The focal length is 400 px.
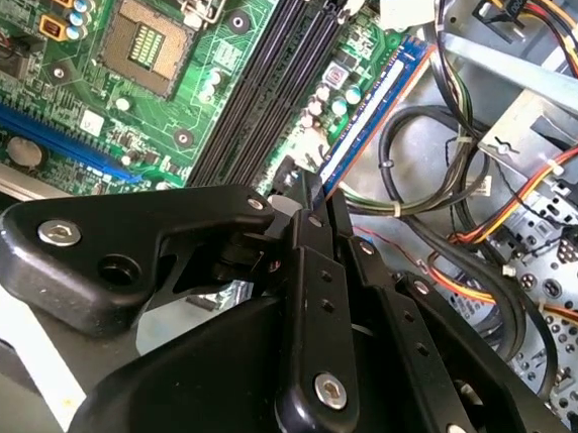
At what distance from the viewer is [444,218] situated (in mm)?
284

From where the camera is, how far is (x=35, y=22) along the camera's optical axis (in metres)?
0.215

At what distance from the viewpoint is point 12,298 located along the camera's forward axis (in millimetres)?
69

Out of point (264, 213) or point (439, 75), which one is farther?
point (439, 75)

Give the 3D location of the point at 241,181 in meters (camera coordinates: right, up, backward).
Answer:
(-0.030, 0.022, -0.254)

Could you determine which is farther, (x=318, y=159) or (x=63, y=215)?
(x=318, y=159)

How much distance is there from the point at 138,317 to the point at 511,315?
18.6cm

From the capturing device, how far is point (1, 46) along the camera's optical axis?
221 mm

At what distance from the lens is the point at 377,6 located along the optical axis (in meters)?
0.199

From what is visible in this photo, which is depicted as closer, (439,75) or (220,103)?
(439,75)

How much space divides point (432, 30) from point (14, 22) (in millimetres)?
219

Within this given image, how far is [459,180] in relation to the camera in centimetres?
22.8

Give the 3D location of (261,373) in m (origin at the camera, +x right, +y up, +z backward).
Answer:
(-0.005, -0.027, -0.069)

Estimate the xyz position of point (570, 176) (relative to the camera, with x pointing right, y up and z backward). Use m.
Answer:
(0.148, 0.021, -0.204)

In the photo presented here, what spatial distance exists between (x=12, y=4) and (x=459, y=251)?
10.83 inches

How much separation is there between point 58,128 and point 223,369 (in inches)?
9.26

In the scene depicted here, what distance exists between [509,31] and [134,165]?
23.3 cm

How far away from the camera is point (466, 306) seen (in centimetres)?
29.3

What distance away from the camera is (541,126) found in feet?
0.628

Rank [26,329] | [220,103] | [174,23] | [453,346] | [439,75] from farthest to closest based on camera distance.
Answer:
[220,103] > [174,23] > [439,75] > [453,346] > [26,329]

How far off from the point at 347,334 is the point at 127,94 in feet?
0.692

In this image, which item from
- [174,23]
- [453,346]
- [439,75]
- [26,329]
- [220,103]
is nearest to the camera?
[26,329]

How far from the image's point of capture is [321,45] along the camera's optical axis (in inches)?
8.29
